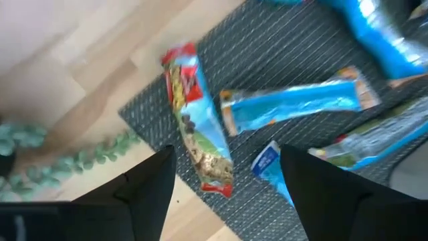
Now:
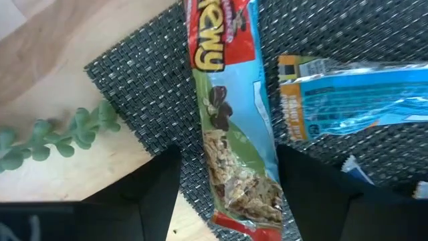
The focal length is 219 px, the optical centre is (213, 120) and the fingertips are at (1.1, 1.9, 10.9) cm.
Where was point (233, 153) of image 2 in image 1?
[199, 145]
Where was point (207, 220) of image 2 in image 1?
[196, 191]
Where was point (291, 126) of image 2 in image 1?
[229, 128]
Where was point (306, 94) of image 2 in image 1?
[233, 111]
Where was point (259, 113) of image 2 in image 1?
[211, 123]
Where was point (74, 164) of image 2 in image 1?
[117, 166]
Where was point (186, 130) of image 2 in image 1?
[176, 139]
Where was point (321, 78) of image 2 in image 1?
[240, 102]
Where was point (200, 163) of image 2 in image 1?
[186, 156]
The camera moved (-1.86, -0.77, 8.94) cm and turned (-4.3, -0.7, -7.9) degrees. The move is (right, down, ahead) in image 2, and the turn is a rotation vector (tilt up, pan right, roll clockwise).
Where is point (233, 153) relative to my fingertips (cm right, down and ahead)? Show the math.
Same point in image 1: (199, 145)
Lens distortion: small
With the camera's turn undone = (199, 145) rotated by (4.3, 0.7, 7.9) degrees = (200, 127)
Disparity in x = 200 - 233 = -33 px
Pixels from centre = 200 - 213 = -13 px
Depth = (focal length * move right - pixels from centre * move ahead) / disparity = (219 * (-1.86) - (-13) * 8.94) / (-33) = (-407.34 - (-116.22)) / (-33) = -291.12 / (-33) = 8.8 cm
Right of the camera = (x - centre x) * depth / focal length = (233 - 213) * 8.8 / 219 = 0.8 cm
Down from the camera = (y - centre y) * depth / focal length = (153 - 120) * 8.8 / 219 = 1.3 cm
From the fingertips = (right, down, depth) - fingertips = (0.8, 1.3, 8.8) - (1.1, 1.9, 10.9) = (-0.3, -0.6, -2.1) cm
Between the fingers? maybe
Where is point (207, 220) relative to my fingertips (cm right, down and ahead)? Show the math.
Same point in image 1: (196, 191)
Lens distortion: small
With the camera's turn undone = (196, 191) rotated by (4.3, 0.7, 7.9) degrees = (191, 170)
Disparity in y = 170 - 220 = -50 px
Pixels from centre = 170 - 120 = 50 px
Depth = (focal length * move down - pixels from centre * move ahead) / disparity = (219 * (-0.77) - 50 * 8.94) / (-50) = (-168.63 - 447) / (-50) = -615.63 / (-50) = 12.3 cm
Right of the camera = (x - centre x) * depth / focal length = (207 - 213) * 12.3 / 219 = -0.3 cm
Down from the camera = (y - centre y) * depth / focal length = (220 - 120) * 12.3 / 219 = 5.6 cm
From the fingertips = (right, down, depth) - fingertips = (-0.3, 5.6, 12.3) - (1.1, 1.9, 10.9) = (-1.4, 3.7, 1.4) cm
Between the fingers? no
